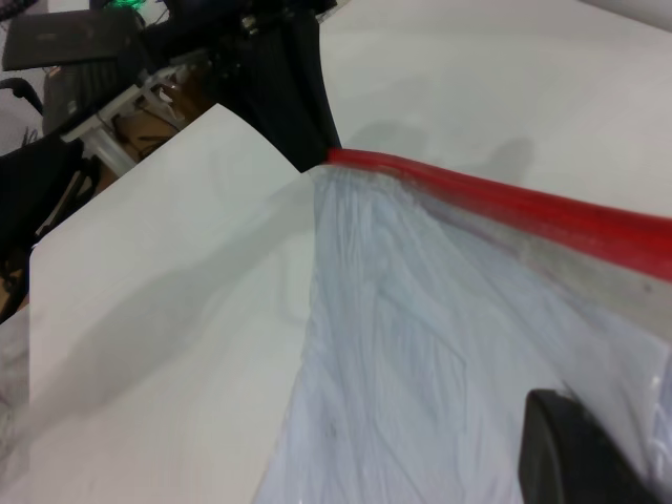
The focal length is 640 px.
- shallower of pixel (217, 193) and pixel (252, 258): Pixel (252, 258)
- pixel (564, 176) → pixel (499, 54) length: 16.0 cm
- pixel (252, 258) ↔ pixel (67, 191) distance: 145.8 cm
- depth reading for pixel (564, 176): 41.4 cm
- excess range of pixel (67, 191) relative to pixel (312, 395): 140.0 cm
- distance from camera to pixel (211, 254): 56.5 cm
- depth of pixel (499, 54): 52.5 cm
